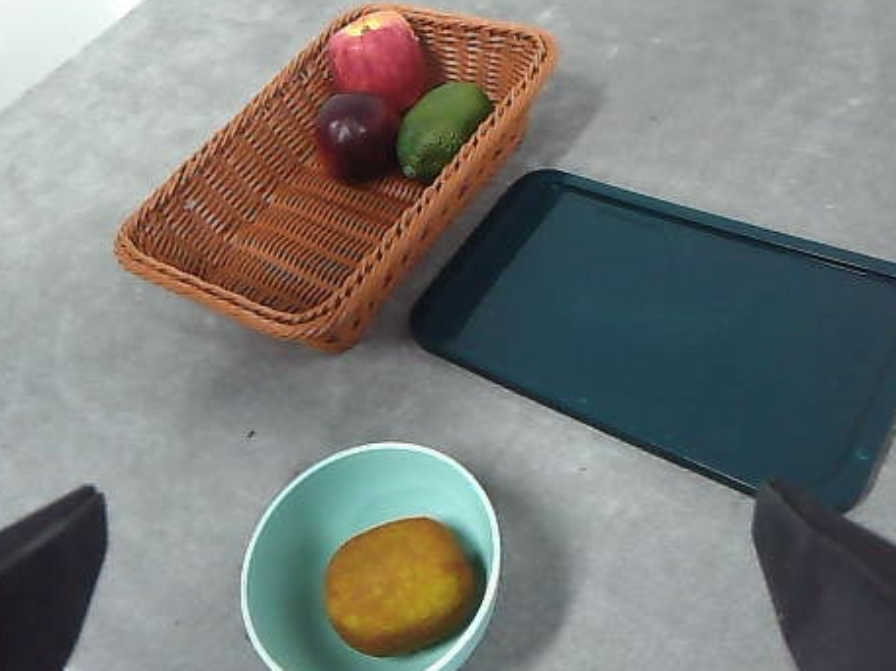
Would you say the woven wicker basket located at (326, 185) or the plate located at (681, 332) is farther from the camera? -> The woven wicker basket
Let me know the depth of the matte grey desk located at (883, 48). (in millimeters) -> 610mm
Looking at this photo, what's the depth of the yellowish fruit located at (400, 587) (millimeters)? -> 397mm
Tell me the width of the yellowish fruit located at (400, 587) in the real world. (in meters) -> 0.068m
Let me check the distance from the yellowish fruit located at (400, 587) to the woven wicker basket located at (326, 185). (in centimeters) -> 32.3cm
